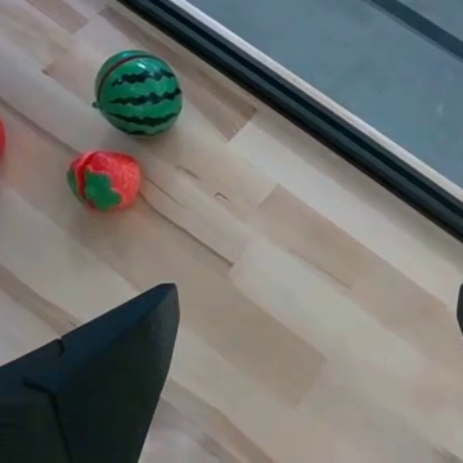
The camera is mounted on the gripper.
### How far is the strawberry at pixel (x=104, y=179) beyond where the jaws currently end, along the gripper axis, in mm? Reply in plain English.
The approach-axis offset between the TCP and the strawberry at pixel (x=104, y=179) is 184 millimeters.

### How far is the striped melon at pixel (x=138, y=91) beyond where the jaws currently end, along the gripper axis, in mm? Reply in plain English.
The approach-axis offset between the TCP and the striped melon at pixel (x=138, y=91) is 215 millimeters.

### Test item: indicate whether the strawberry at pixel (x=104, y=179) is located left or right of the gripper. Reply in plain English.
The side of the gripper that the strawberry at pixel (x=104, y=179) is on is the left.

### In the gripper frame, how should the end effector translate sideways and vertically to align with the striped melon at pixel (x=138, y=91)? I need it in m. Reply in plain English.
In the gripper's own frame, pointing the fingers straight at the striped melon at pixel (x=138, y=91) calls for a shift of 0.120 meters to the left and 0.044 meters up.

